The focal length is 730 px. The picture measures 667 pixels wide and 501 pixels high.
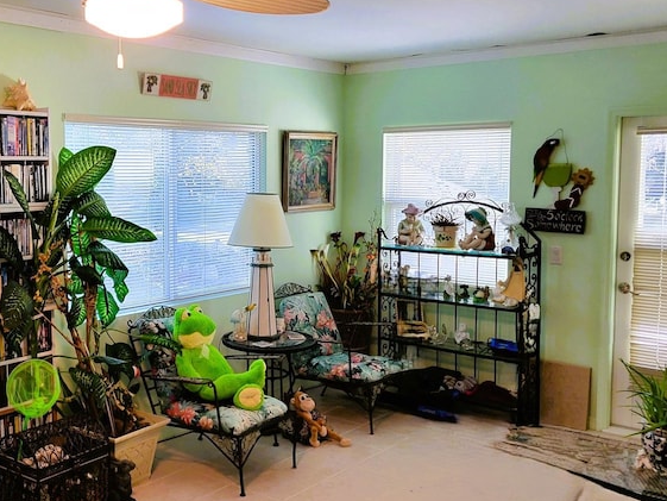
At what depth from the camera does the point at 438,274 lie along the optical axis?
533 cm

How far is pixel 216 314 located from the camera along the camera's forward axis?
4854 mm

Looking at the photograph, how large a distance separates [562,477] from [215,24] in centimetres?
313

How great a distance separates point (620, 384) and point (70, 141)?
3.63 meters

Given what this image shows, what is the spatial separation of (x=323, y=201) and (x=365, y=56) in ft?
3.68

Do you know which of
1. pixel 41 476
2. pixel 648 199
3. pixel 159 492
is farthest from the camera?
pixel 648 199

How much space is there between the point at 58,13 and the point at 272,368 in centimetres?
244

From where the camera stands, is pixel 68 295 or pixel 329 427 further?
pixel 329 427

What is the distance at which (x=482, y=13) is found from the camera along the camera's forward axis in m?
3.75

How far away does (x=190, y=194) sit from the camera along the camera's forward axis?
464 centimetres

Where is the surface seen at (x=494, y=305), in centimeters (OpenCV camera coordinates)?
(105, 36, 479)

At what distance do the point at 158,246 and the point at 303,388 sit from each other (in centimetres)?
166

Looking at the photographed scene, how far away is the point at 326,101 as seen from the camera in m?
5.55

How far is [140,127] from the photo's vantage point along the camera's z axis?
14.0 ft

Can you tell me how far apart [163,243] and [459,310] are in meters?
2.14

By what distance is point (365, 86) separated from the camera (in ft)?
18.3

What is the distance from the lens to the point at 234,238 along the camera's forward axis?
14.3 ft

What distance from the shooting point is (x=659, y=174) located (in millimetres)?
4401

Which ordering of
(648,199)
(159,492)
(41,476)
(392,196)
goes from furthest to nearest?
(392,196), (648,199), (159,492), (41,476)

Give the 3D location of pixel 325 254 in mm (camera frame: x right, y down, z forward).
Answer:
(-65, 27, 5603)

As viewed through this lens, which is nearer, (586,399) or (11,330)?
(11,330)

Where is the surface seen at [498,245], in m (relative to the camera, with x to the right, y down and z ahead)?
(1.13, -0.03, 5.00)

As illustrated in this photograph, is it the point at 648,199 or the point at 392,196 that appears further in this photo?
the point at 392,196
